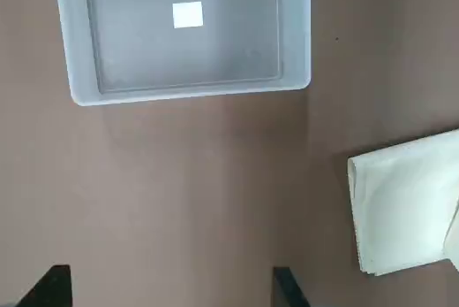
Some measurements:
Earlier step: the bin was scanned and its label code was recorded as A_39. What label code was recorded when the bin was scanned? A_39.
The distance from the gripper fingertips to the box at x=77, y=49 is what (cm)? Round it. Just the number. 42
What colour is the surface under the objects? Brown.
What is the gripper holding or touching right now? Nothing; it is empty.
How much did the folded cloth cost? I can't tell the cloth's price from the photo.
